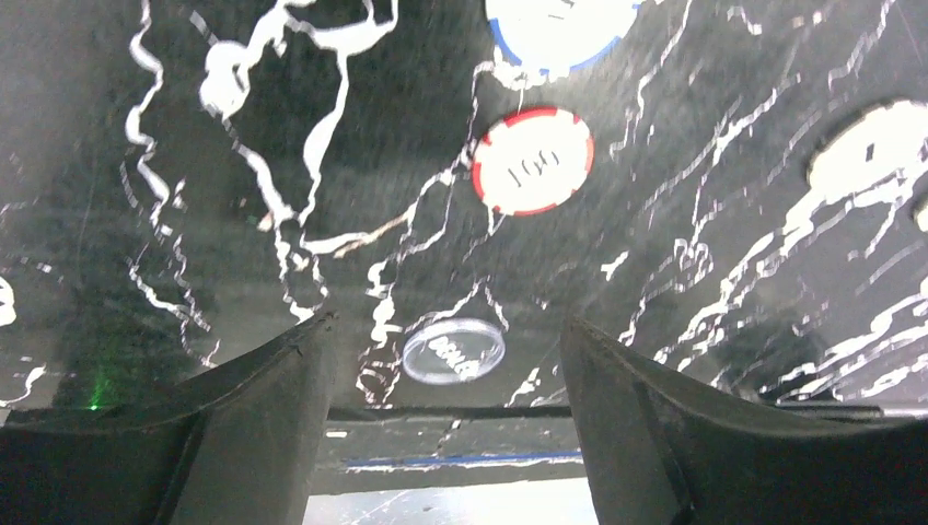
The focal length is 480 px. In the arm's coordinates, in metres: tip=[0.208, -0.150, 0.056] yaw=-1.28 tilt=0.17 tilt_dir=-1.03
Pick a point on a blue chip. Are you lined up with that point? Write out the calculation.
Blue chip: pixel (555, 35)
Where the gripper would land: (431, 238)
Offset right in the picture ~ 0.034 m
Offset up in the picture ~ 0.073 m
Picture right, in the arm's axes = (cos(yaw), sin(yaw)) = (cos(-1.28), sin(-1.28)) = (0.287, -0.958)
Picture up, in the arm's axes = (-sin(yaw), cos(yaw)) = (0.958, 0.287)
Move = offset right * picture right + offset up * picture up = 0.034 * (0.287, -0.958) + 0.073 * (0.958, 0.287) = (0.080, -0.012) m
New position = tip + move = (0.208, -0.150) + (0.080, -0.012) = (0.288, -0.162) m
Length of the move = sqrt(0.080**2 + (-0.012)**2) = 0.081 m
Lined up (within 0.02 m)? 0.081 >= 0.02, so no
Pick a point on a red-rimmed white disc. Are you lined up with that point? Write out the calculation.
Red-rimmed white disc: pixel (533, 155)
Where the gripper would land: (431, 238)
Offset right in the picture ~ 0.034 m
Offset up in the picture ~ 0.034 m
Picture right, in the arm's axes = (cos(yaw), sin(yaw)) = (cos(-1.28), sin(-1.28)) = (0.287, -0.958)
Picture up, in the arm's axes = (-sin(yaw), cos(yaw)) = (0.958, 0.287)
Move = offset right * picture right + offset up * picture up = 0.034 * (0.287, -0.958) + 0.034 * (0.958, 0.287) = (0.042, -0.023) m
New position = tip + move = (0.208, -0.150) + (0.042, -0.023) = (0.250, -0.173) m
Length of the move = sqrt(0.042**2 + (-0.023)**2) = 0.048 m
Lined up (within 0.02 m)? 0.048 >= 0.02, so no
